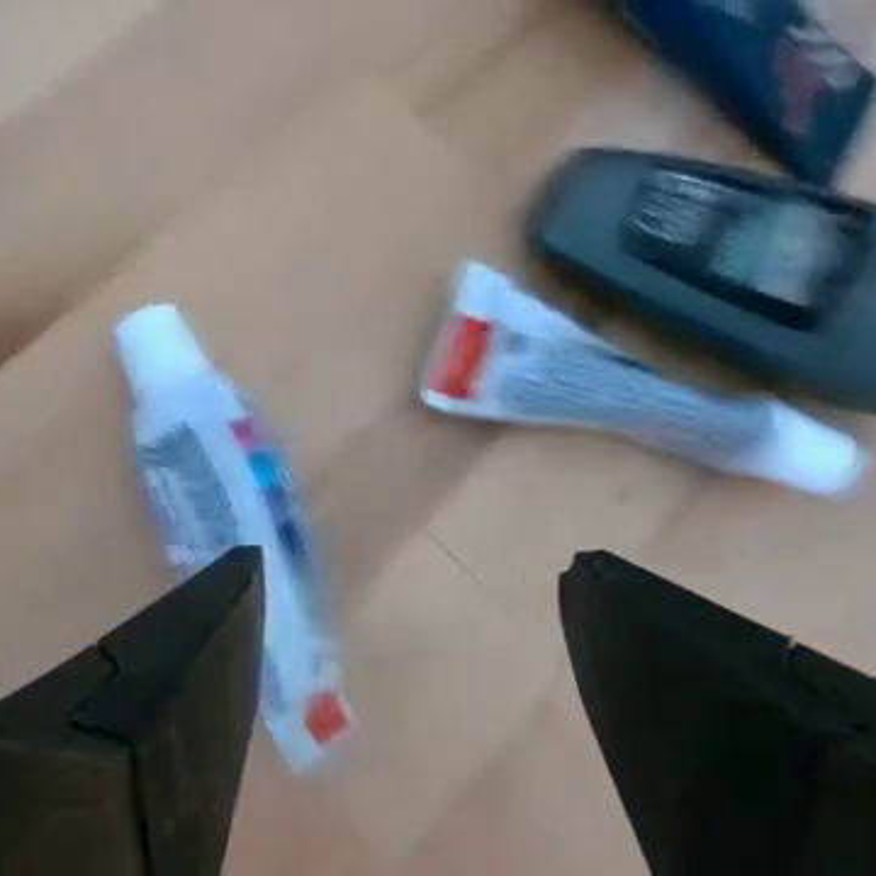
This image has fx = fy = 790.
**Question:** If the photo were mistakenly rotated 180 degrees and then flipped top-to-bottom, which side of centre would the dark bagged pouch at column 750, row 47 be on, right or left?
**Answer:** left

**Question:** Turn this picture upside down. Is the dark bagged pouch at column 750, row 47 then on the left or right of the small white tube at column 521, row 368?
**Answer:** left

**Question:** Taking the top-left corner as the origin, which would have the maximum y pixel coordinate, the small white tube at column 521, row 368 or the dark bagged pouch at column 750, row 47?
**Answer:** the small white tube

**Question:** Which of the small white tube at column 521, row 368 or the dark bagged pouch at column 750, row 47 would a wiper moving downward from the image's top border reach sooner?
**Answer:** the dark bagged pouch

